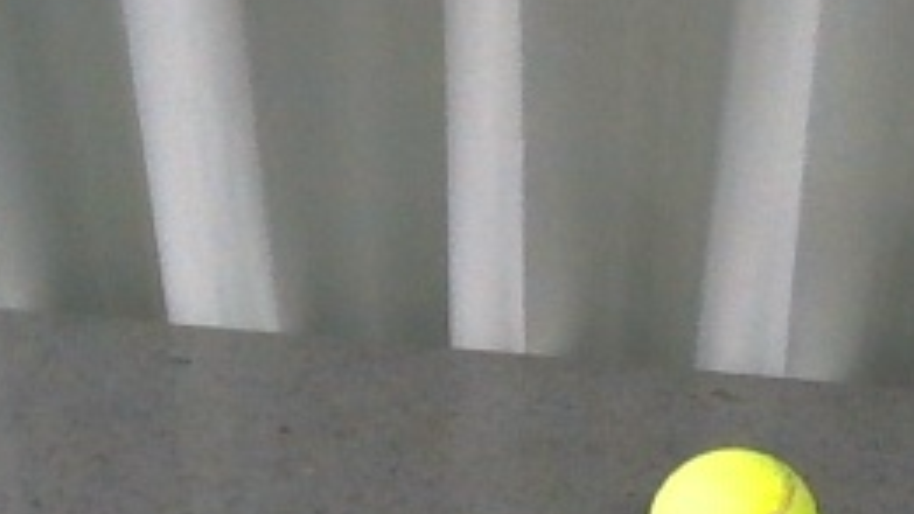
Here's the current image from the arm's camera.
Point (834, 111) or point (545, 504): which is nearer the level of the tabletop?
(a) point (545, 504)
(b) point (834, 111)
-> (a) point (545, 504)
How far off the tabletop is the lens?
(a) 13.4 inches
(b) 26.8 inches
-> (a) 13.4 inches
